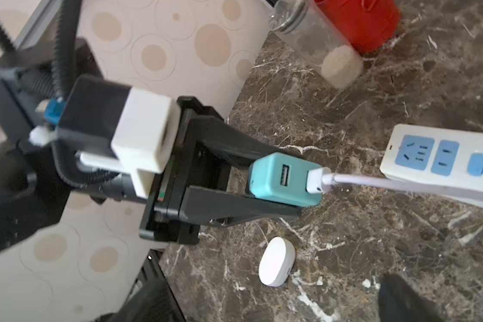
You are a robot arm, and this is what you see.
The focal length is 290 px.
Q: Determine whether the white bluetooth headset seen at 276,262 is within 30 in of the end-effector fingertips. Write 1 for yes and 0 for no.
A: 1
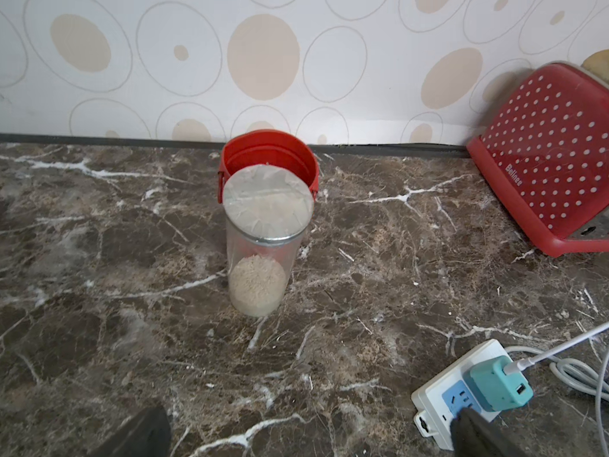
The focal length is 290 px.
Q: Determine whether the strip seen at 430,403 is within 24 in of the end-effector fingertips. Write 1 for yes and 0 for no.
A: 1
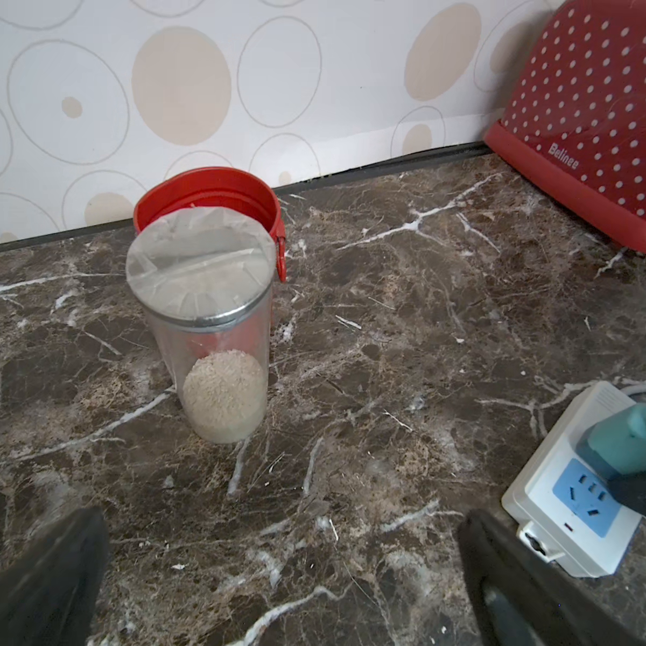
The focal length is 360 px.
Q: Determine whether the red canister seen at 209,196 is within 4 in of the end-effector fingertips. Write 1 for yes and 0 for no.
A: 0
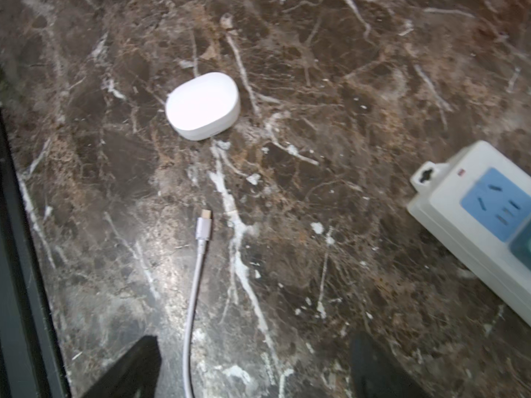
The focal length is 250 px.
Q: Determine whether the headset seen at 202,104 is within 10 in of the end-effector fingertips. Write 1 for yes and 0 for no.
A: 1
